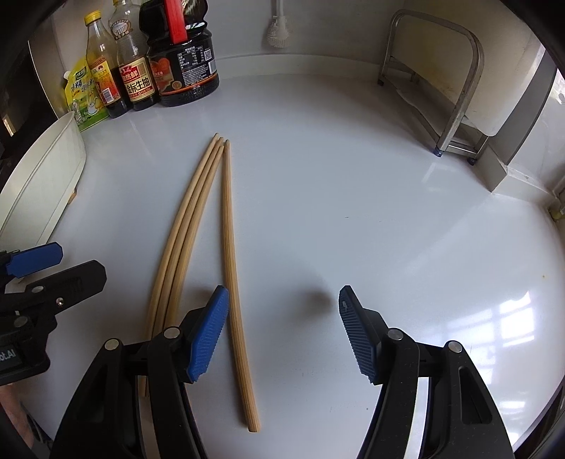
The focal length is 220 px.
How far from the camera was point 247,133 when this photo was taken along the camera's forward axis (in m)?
0.21

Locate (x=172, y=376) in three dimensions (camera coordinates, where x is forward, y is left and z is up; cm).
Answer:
(5.2, 3.5, -4.3)

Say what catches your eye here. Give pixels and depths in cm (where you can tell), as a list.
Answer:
- metal rack (474, 75)
- white counter (353, 219): 15.6 cm

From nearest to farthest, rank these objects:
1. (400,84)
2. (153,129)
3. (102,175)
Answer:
1. (102,175)
2. (153,129)
3. (400,84)

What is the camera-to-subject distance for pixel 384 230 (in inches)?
5.96

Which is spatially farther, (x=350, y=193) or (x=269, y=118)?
(x=269, y=118)

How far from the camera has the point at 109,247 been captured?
145mm

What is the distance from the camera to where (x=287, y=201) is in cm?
16.3

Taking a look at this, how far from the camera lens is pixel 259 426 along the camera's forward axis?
0.09m

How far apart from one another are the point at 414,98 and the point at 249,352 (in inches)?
14.80

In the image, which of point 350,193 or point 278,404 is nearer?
point 278,404

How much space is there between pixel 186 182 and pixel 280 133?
10.7 centimetres

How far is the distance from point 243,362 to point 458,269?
0.573 feet

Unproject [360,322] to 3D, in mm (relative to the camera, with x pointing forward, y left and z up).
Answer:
(83, -32, -34)

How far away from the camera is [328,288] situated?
0.432 feet

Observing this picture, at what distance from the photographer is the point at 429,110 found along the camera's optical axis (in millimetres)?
217

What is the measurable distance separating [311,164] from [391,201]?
0.08 meters

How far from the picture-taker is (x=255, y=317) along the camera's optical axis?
0.12m
